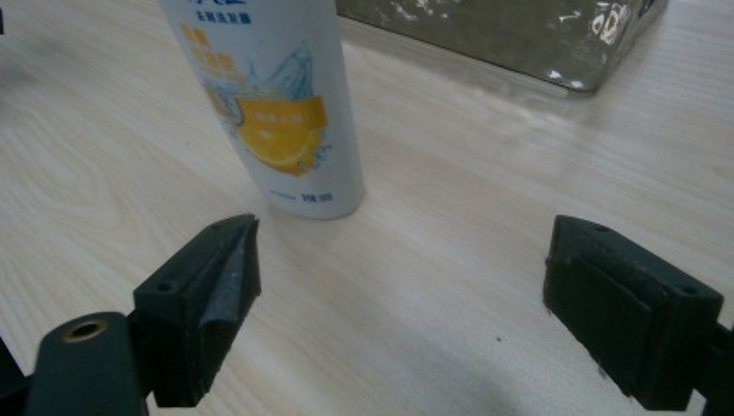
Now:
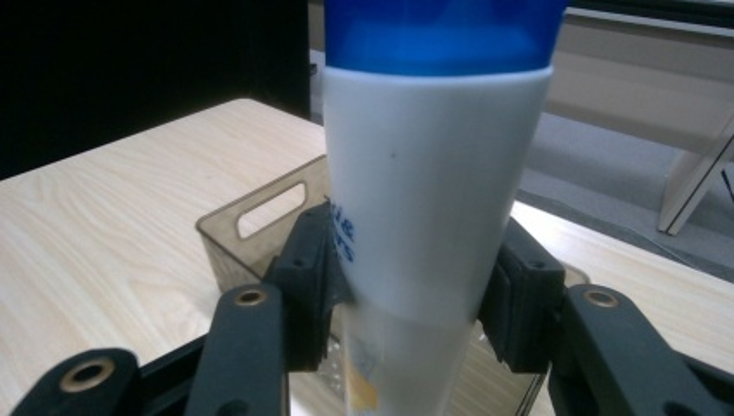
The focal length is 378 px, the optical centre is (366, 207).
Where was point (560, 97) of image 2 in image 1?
out of view
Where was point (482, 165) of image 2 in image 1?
moved
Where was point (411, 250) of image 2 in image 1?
moved
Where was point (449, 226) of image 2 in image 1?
moved
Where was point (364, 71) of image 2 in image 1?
moved
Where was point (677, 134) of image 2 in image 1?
out of view
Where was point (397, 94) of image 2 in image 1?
moved
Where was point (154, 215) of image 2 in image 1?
out of view
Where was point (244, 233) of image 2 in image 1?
out of view
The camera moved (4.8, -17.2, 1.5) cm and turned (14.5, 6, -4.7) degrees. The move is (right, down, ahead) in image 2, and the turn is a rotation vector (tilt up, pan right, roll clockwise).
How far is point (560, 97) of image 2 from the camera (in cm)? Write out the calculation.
Same point in image 1: out of view, so can't triangulate
Depth ~ 143.8 cm
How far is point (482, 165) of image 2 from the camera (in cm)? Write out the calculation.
Same point in image 1: it moved, so can't triangulate
Depth ~ 5.7 cm
